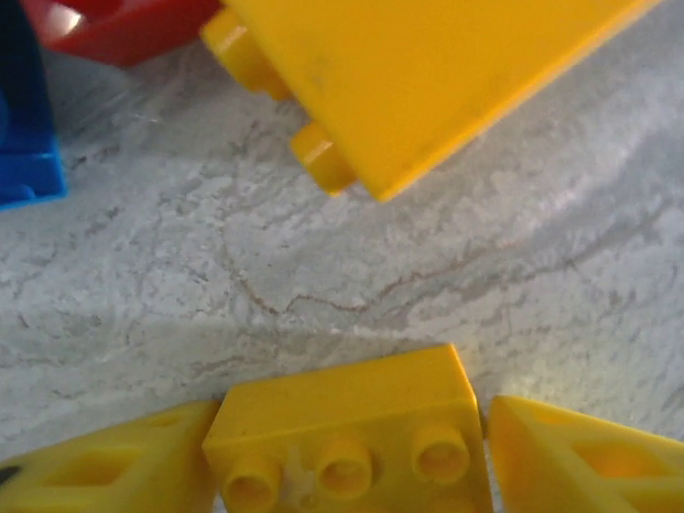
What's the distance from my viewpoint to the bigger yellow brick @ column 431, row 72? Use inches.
Its depth is about 1.7 in.
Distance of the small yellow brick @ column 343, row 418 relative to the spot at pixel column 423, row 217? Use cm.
The distance is about 3.9 cm.
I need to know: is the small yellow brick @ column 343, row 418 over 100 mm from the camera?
no
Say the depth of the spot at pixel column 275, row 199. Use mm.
It's 81 mm away.
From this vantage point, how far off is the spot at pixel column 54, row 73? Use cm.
7.6 cm or so.
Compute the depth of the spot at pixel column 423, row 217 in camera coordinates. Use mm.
The camera is 81 mm from the spot at pixel column 423, row 217.
